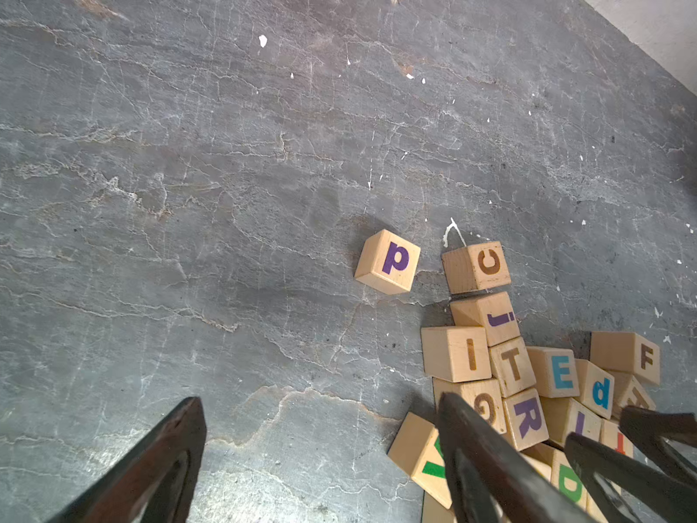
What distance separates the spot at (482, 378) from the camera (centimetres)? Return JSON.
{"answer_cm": 20.2}
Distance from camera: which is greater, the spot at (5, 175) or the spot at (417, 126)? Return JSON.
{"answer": "spot at (417, 126)"}
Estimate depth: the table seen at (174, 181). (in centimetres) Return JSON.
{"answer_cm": 17.7}
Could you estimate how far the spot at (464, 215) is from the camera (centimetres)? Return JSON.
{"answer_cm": 25.6}
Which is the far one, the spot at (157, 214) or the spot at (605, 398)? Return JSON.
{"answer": "spot at (605, 398)"}
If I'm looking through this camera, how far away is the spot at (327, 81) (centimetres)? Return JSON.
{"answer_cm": 23.1}
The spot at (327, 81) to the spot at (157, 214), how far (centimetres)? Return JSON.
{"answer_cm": 16.2}
